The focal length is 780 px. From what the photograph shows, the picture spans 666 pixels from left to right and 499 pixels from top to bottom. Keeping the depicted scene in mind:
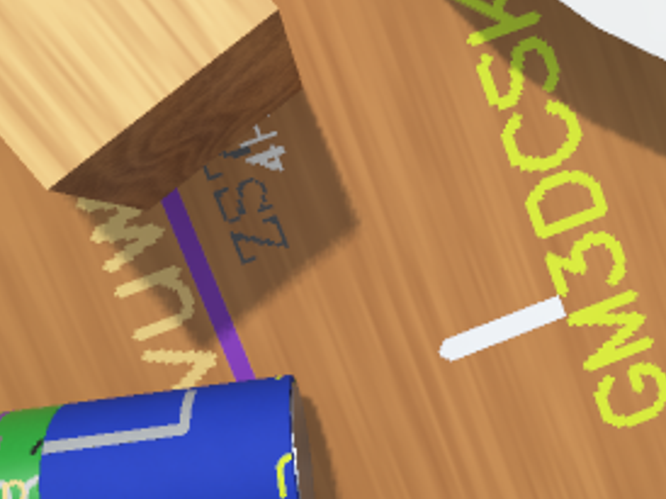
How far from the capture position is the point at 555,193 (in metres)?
0.127

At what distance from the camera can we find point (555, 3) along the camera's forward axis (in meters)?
0.128

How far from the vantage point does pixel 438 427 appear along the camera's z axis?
5.03 inches

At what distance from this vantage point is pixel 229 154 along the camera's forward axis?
0.129 m

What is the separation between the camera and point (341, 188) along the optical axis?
129 mm

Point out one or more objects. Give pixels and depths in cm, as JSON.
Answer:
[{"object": "battery", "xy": [108, 490], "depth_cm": 10.4}, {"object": "block", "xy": [69, 6], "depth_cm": 8.9}]

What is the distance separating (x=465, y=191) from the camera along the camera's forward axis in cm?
12.8

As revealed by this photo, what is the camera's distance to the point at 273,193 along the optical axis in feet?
0.423
